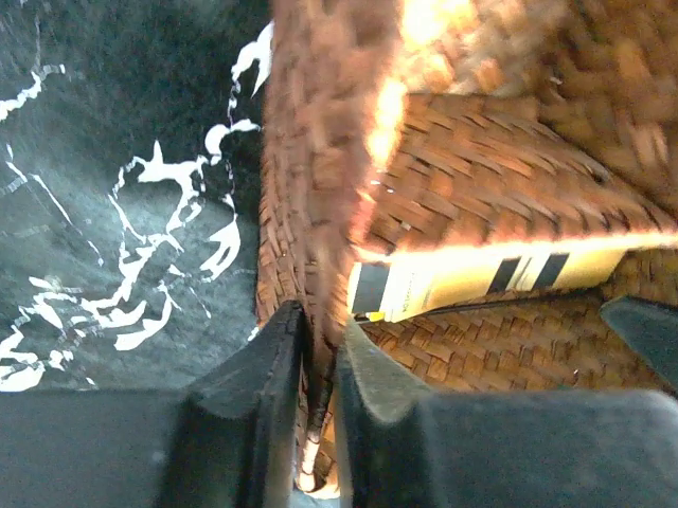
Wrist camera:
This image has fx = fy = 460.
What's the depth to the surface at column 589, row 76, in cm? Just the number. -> 15.1
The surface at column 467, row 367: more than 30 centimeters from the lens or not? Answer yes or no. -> no
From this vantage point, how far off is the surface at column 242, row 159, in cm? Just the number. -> 15.0
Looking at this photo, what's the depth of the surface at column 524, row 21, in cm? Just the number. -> 15.2
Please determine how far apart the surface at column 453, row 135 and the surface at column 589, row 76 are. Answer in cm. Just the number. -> 4.8
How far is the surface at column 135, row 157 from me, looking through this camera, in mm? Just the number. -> 139
